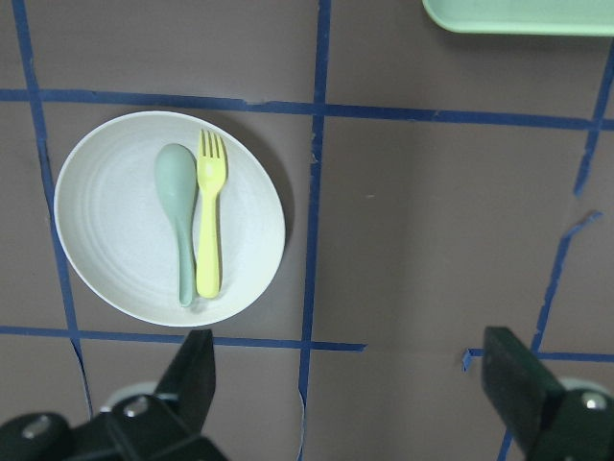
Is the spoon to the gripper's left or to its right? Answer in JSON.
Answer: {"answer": "left"}
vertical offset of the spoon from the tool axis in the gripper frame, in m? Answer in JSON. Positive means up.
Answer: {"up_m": 0.05}
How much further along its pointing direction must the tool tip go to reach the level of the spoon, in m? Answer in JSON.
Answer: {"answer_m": 0.24}
